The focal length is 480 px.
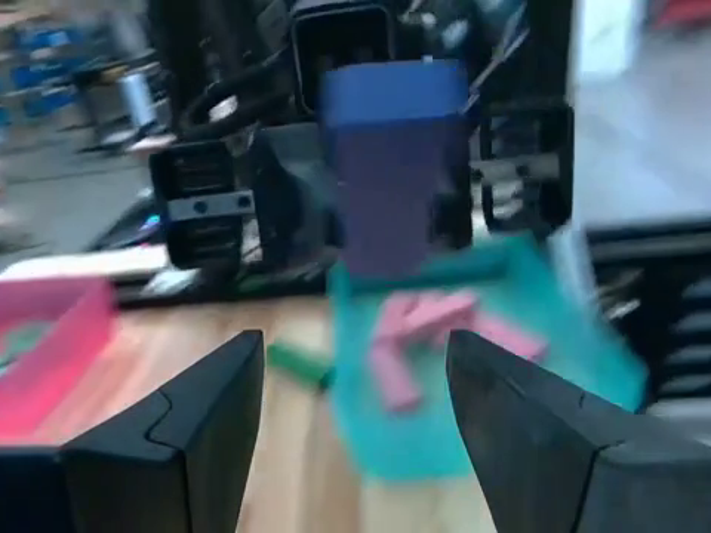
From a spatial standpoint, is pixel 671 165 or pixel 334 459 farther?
pixel 671 165

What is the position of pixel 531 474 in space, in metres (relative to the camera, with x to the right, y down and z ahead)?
(0.027, 0.032, 0.076)

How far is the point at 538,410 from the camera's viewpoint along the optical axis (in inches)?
2.88

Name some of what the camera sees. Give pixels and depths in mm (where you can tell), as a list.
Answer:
- green tray (581, 356): 409 mm
- purple block (391, 163)

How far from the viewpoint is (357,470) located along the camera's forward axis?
34.0 cm

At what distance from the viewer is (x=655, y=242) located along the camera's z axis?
56.1 cm

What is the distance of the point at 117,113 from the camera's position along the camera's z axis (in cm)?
492.2

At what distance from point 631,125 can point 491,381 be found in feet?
13.583

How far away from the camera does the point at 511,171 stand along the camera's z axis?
214 mm

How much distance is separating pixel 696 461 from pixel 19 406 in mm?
477

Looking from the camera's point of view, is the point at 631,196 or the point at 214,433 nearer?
the point at 214,433

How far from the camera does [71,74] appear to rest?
4.600 m

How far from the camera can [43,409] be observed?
41.3 cm

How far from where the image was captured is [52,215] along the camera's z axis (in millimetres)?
3654

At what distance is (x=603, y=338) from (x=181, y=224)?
0.306 metres

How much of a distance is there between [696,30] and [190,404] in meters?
5.747

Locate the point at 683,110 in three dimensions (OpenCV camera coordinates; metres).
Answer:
(2.387, -1.143, 3.689)

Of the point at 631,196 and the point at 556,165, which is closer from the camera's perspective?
the point at 556,165
